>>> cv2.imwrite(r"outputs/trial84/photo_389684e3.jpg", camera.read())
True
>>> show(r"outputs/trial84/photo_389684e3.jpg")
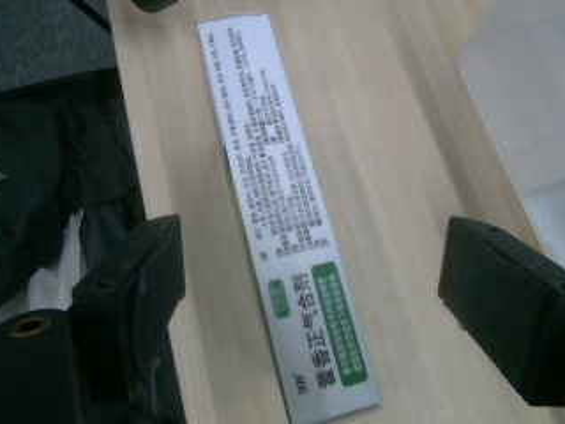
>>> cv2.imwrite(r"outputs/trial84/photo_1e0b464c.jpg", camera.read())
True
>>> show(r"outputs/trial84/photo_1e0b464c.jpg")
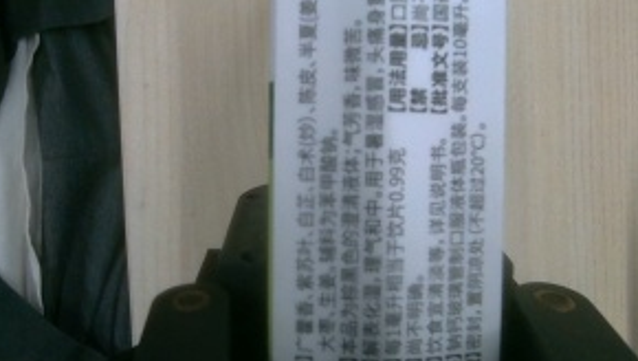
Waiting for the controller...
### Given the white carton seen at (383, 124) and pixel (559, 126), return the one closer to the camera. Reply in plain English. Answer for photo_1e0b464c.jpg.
That's the white carton seen at (383, 124).

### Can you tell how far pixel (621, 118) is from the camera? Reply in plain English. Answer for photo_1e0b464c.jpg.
Close to 15.9 centimeters.

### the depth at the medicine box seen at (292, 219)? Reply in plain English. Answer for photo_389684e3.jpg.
The camera is 12.0 centimeters from the medicine box seen at (292, 219).

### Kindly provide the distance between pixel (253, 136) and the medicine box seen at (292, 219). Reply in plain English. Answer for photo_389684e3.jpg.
Straight line: 3.1 centimeters.

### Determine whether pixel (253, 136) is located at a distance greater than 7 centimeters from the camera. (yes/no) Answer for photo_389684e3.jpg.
yes

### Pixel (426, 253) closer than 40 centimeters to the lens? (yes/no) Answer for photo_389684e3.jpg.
yes

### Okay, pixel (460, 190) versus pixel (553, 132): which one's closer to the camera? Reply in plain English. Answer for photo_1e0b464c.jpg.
Pixel (460, 190) is closer.

